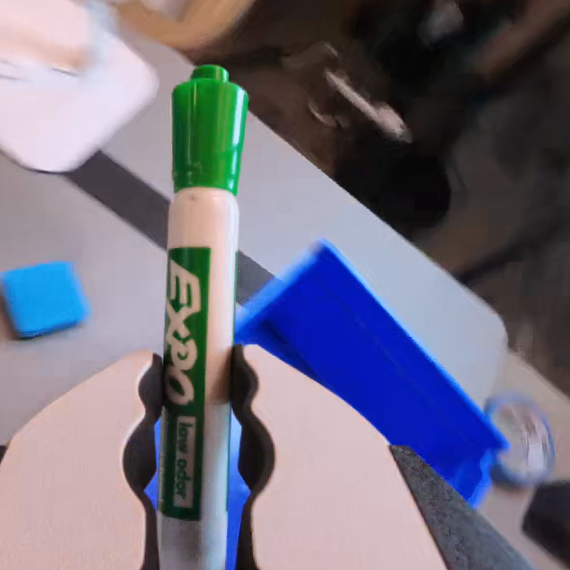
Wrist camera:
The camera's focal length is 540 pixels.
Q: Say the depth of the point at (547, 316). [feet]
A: 6.3ft
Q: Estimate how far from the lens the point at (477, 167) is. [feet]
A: 6.6ft
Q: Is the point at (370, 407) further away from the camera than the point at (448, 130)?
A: no
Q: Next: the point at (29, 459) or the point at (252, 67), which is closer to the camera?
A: the point at (29, 459)
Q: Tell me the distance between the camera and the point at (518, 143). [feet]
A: 7.1ft
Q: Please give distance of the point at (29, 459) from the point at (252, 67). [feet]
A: 5.8ft
